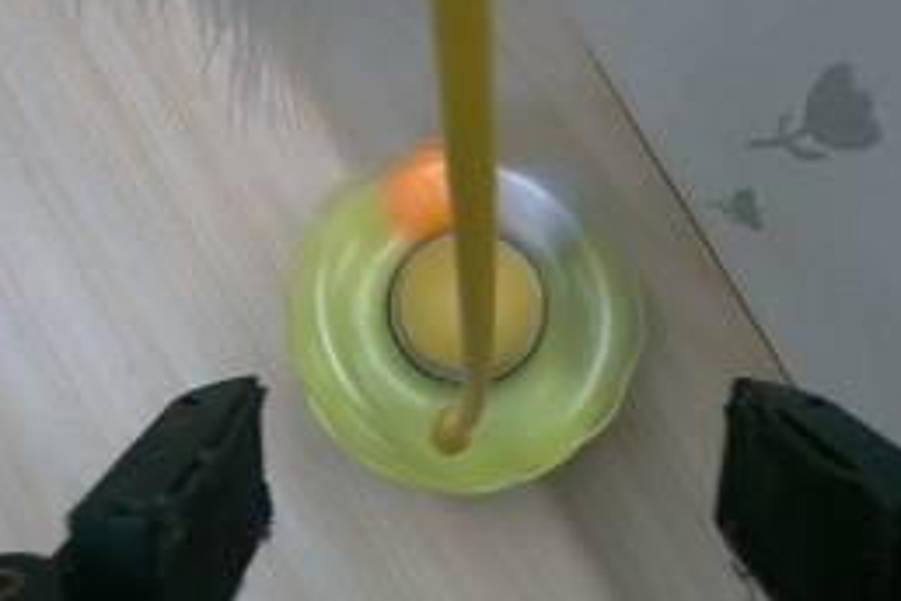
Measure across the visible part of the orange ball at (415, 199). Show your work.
Real span ≈ 2.0 cm
Edges: (411, 157), (420, 237)
Span in the image = sqrt((420 - 411)^2 + (237 - 157)^2) = 81 px
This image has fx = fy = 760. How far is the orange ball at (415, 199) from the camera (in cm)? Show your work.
Distance from the camera = focal length * real span / span in the image = 760 * 2.0 / 81 = 18.8 cm
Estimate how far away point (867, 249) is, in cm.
17.0
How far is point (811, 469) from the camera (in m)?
0.08
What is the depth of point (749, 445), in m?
0.09
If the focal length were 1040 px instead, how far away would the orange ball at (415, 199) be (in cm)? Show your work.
Distance from the camera = focal length * real span / span in the image = 1040 * 2.0 / 81 = 25.7 cm
